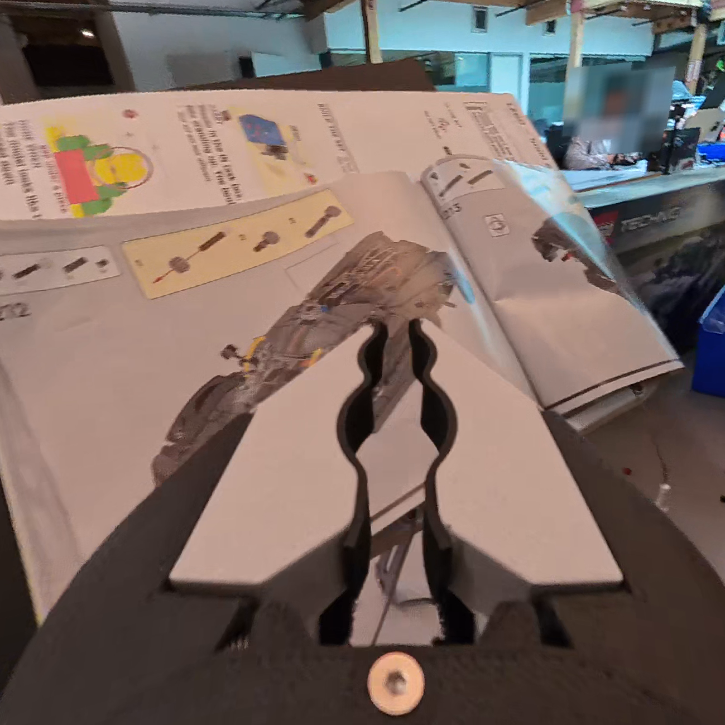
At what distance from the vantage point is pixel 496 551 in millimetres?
65

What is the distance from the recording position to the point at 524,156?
1.285 feet

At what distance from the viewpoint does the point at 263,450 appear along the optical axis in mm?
87

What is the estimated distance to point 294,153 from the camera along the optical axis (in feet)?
1.018

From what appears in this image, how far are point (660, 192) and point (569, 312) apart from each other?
34.1 cm

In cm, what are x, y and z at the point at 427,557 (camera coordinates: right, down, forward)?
(1.2, 3.4, 7.7)

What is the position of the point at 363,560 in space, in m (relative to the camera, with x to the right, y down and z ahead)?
(0.000, 0.033, 0.075)

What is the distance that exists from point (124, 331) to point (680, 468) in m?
0.528

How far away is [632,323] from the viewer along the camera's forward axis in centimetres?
29.0

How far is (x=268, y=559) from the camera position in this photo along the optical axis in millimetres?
67

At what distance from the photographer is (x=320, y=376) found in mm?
107

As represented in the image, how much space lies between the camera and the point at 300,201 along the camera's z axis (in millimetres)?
275

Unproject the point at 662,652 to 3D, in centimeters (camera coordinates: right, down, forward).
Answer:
(3.7, 3.6, 5.2)

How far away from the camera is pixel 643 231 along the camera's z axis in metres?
0.505
